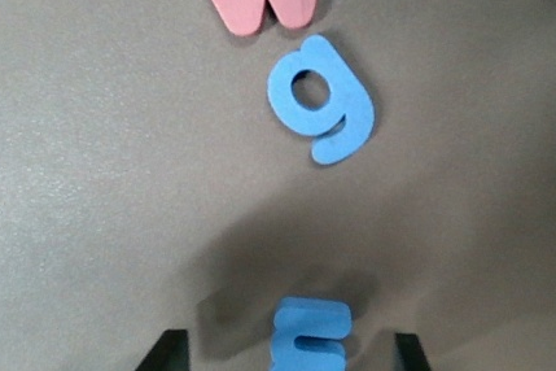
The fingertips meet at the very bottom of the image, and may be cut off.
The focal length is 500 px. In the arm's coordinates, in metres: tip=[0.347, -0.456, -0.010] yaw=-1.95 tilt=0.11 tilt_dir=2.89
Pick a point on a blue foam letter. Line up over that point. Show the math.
Blue foam letter: at (347, 109)
Spot straight below the gripper: (290, 369)
Error right in the image ≈ 0.019 m
Error up in the image ≈ 0.085 m
Image right, in the arm's axes = (cos(yaw), sin(yaw)) = (cos(-1.95), sin(-1.95)) = (-0.370, -0.929)
Image up, in the arm's axes = (-sin(yaw), cos(yaw)) = (0.929, -0.370)
Move = error right × image right + error up × image up = 0.019 × (-0.370, -0.929) + 0.085 × (0.929, -0.370) = (0.072, -0.049) m
Target = tip + move = (0.347, -0.456) + (0.072, -0.049) = (0.419, -0.505) m
Distance to move = √(0.072² + (-0.049)²) = 0.087 m
Lined up before the move (within 0.02 m)? 0.087 ≥ 0.02, so no
